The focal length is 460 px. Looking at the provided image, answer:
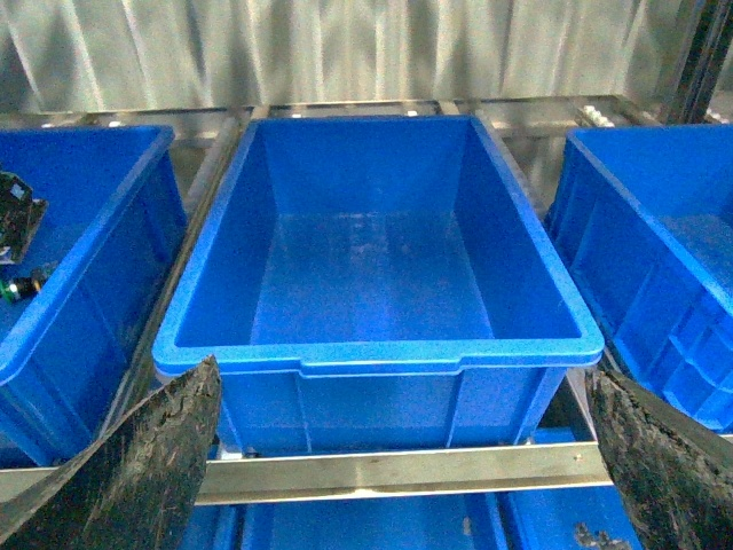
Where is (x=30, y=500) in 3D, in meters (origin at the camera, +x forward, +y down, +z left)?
(0.062, 0.030, 0.046)

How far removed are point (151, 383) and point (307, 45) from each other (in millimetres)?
970

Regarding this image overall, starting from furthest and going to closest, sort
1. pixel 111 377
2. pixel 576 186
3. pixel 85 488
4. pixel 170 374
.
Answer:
pixel 576 186 > pixel 111 377 > pixel 170 374 > pixel 85 488

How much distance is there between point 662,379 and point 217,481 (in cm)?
47.3

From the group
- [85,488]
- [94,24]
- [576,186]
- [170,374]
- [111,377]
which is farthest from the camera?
[94,24]

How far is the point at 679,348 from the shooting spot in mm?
452

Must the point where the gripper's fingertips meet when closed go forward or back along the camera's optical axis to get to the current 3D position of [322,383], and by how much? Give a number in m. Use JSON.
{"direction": "forward", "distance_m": 0.269}

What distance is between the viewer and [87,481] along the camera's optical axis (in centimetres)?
6.5

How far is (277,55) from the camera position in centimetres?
117.9

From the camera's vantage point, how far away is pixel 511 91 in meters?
1.230

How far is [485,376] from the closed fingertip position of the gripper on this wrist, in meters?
0.294

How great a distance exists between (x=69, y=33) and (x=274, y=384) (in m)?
1.237

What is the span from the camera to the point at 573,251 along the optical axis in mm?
675

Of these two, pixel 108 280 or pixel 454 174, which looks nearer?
pixel 108 280

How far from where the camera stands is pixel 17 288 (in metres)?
0.625

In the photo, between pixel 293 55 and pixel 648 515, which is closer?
pixel 648 515

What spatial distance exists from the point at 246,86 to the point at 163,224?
2.249ft

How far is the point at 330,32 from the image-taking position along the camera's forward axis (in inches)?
45.45

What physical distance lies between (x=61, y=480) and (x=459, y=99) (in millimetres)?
1322

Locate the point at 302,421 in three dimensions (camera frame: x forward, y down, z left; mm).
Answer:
(406, 125, 56)

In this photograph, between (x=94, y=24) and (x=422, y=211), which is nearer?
(x=422, y=211)

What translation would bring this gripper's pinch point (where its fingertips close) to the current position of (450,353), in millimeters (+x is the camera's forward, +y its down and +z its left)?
(243, 33, -56)

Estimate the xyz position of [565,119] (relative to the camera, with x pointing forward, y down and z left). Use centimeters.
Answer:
(119.9, -42.5, -52.7)

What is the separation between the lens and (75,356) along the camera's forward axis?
0.439 meters

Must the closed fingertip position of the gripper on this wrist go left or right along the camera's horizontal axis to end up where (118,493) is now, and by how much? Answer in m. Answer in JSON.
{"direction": "left", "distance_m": 0.045}

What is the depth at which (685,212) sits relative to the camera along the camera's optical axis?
30.66 inches

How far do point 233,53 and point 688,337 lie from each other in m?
1.177
